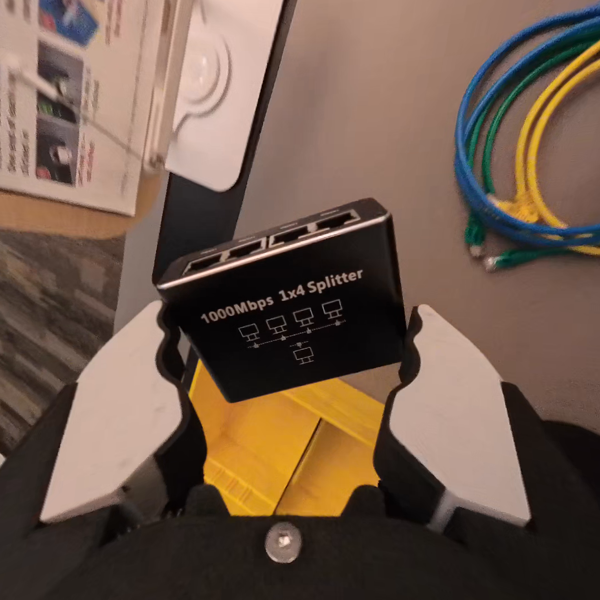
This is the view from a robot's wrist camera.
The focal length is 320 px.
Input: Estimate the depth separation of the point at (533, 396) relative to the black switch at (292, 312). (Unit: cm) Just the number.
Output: 20.0
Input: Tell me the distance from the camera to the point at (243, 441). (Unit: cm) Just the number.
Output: 47.0
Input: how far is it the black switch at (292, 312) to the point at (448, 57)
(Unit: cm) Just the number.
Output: 31.1
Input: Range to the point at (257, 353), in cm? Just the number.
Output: 12.4
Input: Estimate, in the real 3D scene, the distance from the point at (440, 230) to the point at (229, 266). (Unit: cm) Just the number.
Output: 27.6
